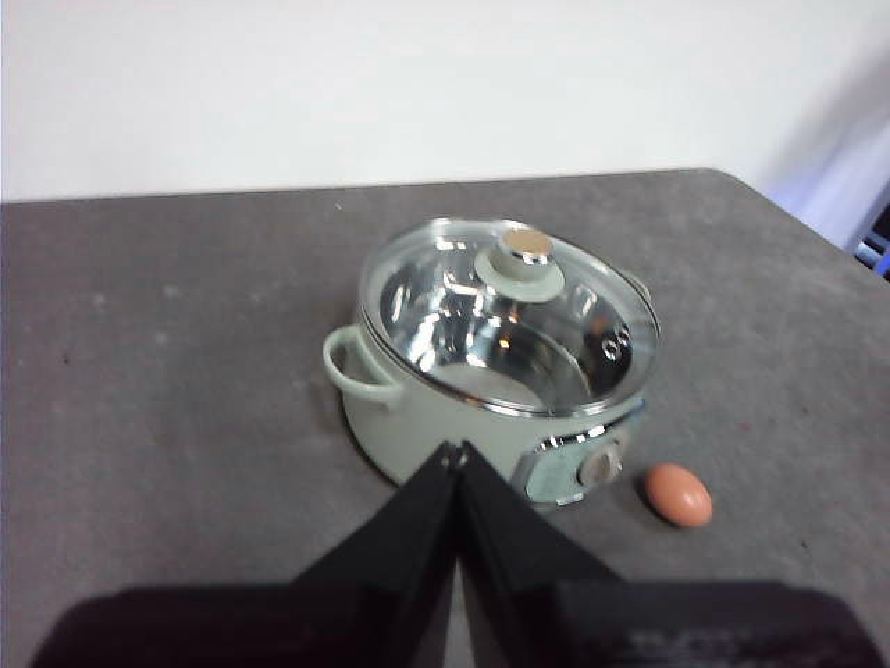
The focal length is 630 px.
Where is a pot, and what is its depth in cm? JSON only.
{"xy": [495, 337], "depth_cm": 61.6}
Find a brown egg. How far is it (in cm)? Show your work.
Pixel: (677, 494)
Opposite edges: (661, 514), (697, 477)
Apparent size = √((697 - 661)² + (514 - 477)²) = 52 px
True size ≈ 4.4 cm
Distance = focal length · true size / apparent size = 630 · 4.4 / 52 = 53.3 cm
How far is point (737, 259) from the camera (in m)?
0.917
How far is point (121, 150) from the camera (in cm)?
72.3
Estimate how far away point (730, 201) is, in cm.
108.1
